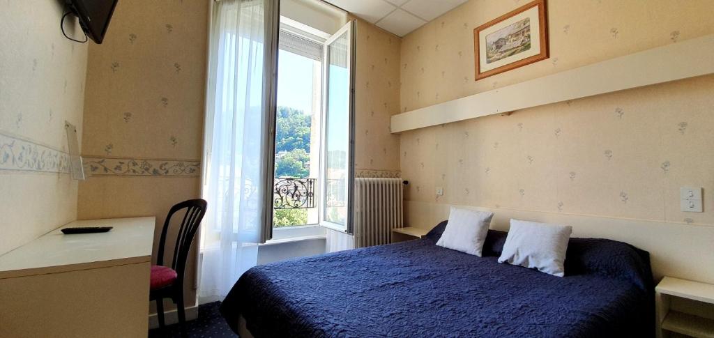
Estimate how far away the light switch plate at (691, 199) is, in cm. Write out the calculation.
Opposite edges: (691, 186), (691, 212)
Actual size ≈ 14.9 cm
Apparent size = 212 − 186 = 26 px
Focal length ≈ 280 px
Distance = focal length × actual size / apparent size = 280 × 14.9 / 26 = 160.5 cm
